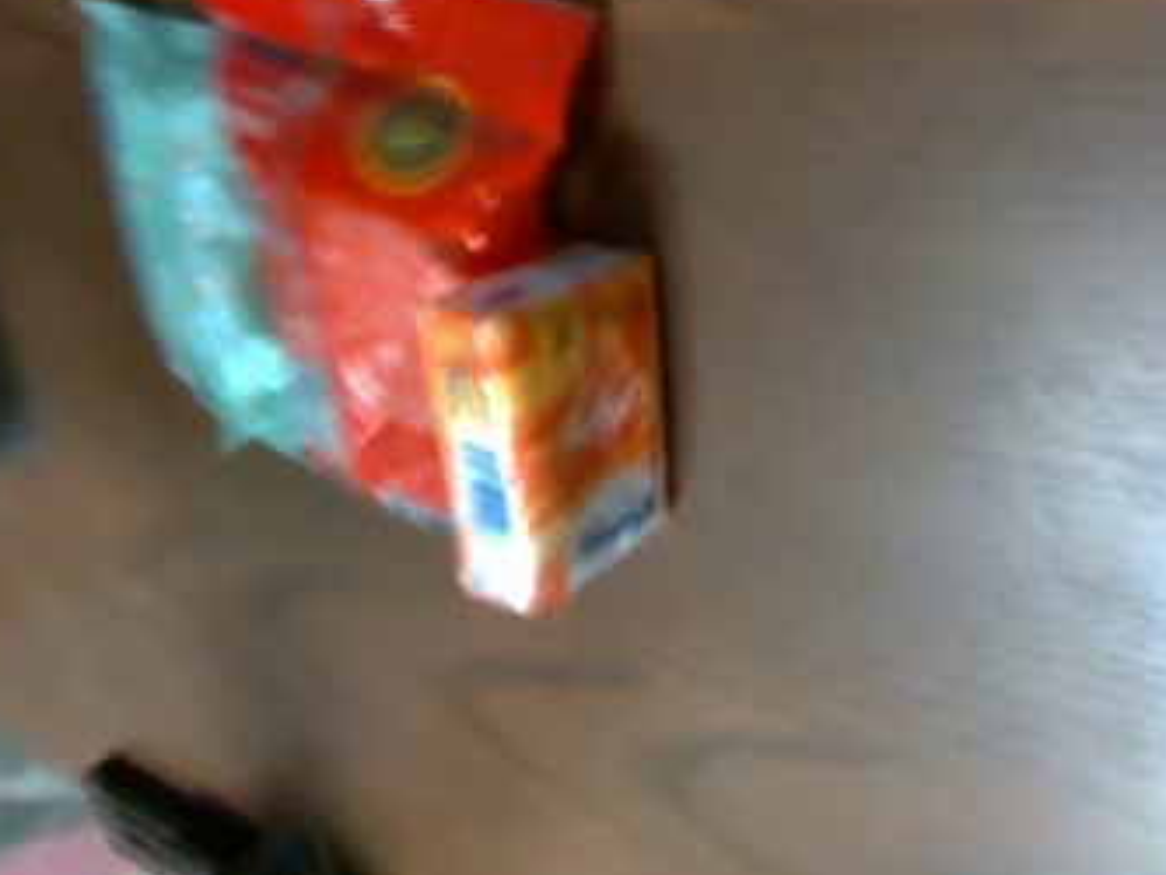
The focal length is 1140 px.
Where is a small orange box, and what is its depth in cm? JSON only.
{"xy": [537, 341], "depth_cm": 24.1}
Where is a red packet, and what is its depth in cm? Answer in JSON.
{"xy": [397, 68], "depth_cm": 26.0}
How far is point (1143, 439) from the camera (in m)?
0.219
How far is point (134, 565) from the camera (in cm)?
52.9
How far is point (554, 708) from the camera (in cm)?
37.9
